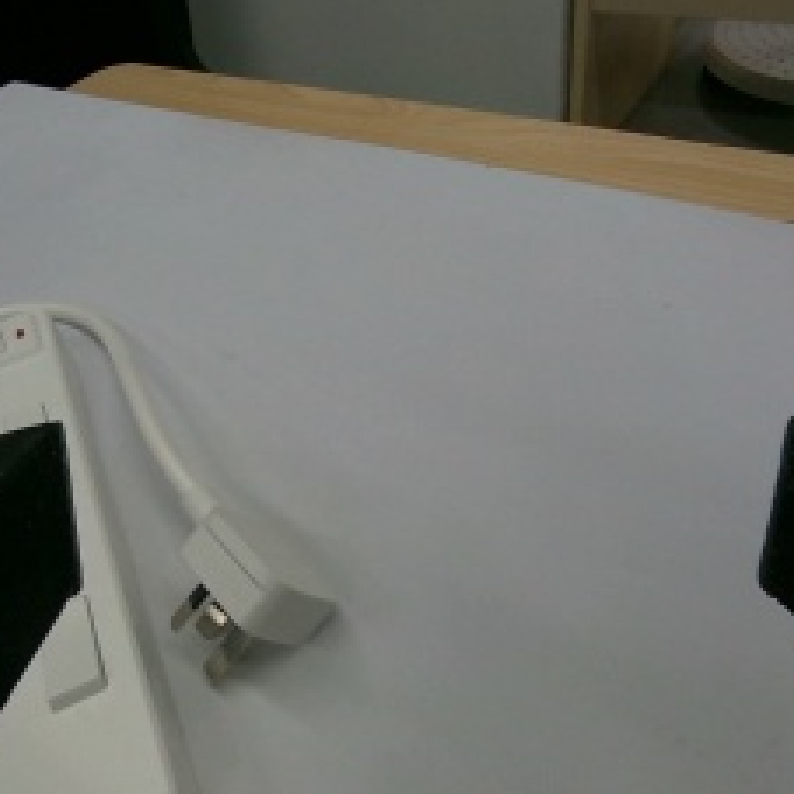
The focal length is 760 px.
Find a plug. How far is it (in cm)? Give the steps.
Pixel: (257, 599)
Edges: (185, 547), (284, 646)
Size in pixels = √((284 - 185)² + (646 - 547)²) = 140 px
Actual size ≈ 3.6 cm
Depth = focal length · actual size / size in pixels = 760 · 3.6 / 140 = 19.5 cm
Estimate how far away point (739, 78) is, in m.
1.576
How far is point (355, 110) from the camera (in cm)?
50.4
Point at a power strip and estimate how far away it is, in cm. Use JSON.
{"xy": [71, 757], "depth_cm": 17.0}
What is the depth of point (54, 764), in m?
0.170
